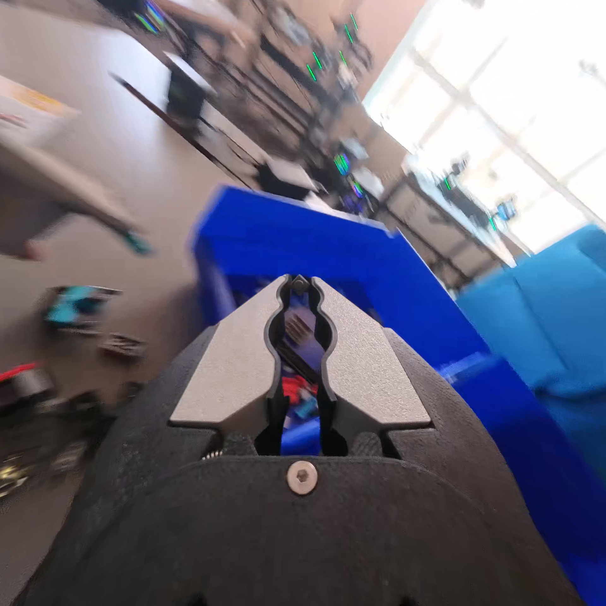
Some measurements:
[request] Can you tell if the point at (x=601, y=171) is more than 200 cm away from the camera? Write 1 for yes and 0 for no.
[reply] 1
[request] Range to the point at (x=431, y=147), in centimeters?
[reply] 316.8 cm
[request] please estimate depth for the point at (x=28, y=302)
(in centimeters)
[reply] 18.6 cm
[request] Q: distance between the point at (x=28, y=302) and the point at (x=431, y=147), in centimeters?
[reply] 398.2 cm
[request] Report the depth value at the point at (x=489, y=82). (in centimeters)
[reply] 268.5 cm
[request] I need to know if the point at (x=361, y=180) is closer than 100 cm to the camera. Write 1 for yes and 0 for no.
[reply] 0
